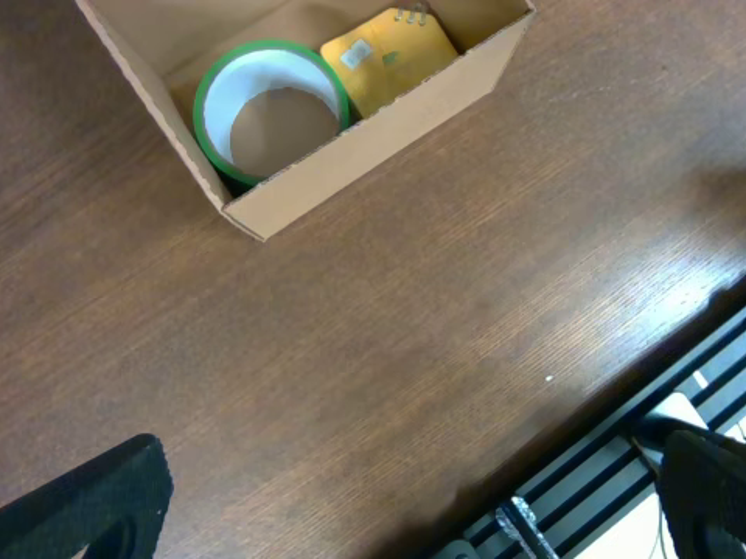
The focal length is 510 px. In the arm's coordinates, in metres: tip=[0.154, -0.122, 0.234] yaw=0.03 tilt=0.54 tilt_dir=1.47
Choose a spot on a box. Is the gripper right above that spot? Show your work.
Box: pixel (165, 38)
Where the gripper would land: (388, 356)
Error right in the picture ≈ -0.143 m
Error up in the picture ≈ 0.196 m
Picture right, in the arm's axes = (cos(yaw), sin(yaw)) = (cos(0.03), sin(0.03)) = (1.000, 0.030)
Picture up, in the arm's axes = (-sin(yaw), cos(yaw)) = (-0.030, 1.000)
Move = error right · picture right + error up · picture up = -0.143 · (1.000, 0.030) + 0.196 · (-0.030, 1.000) = (-0.149, 0.192) m
Target = tip + move = (0.154, -0.122) + (-0.149, 0.192) = (0.005, 0.070) m
Length of the move = √((-0.149)² + 0.192²) = 0.243 m
Lined up (within 0.02 m)? 0.243 ≥ 0.02, so no
